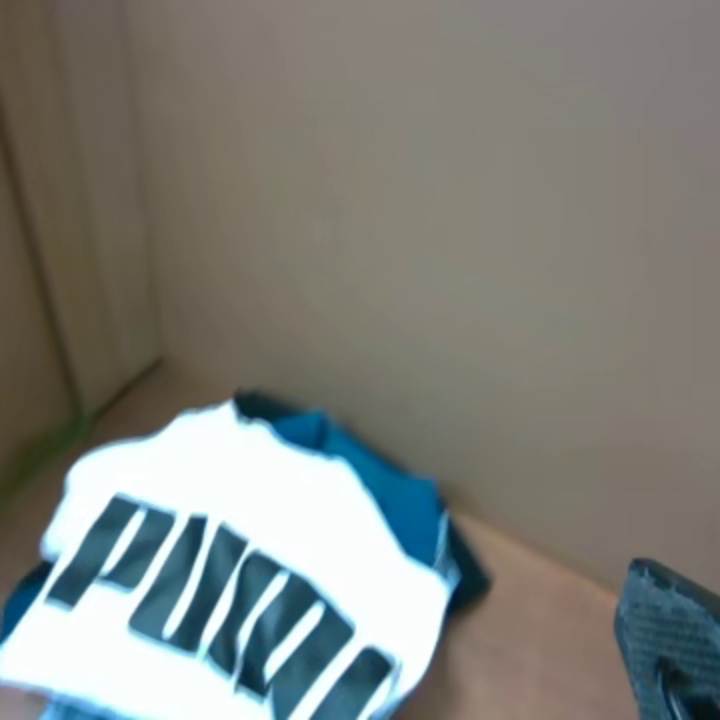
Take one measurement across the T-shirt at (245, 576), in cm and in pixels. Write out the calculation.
Real size ~ 27.7 cm
Opposite edges: (50, 525), (439, 627)
Size in the image = sqrt((439 - 50)**2 + (627 - 525)**2) = 402 px
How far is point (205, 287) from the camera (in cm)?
60.4
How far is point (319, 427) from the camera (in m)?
0.54
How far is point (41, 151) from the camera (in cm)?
49.3
